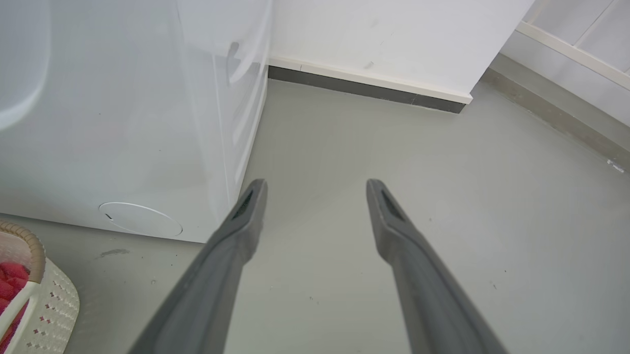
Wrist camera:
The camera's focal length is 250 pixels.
How far is point <194, 41> from where the picture was taken?
A: 280 millimeters
B: 195 millimeters

B

Please estimate how far point <357, 326> lies from point <152, 141>.
A: 393 millimeters
B: 209 millimeters

A

Please tell me whether point <152, 141> or point <429, 169> is farther from the camera.
A: point <152, 141>
B: point <429, 169>

B

Estimate the camera's range to point <59, 5>.
A: 81 millimeters
B: 149 millimeters

B

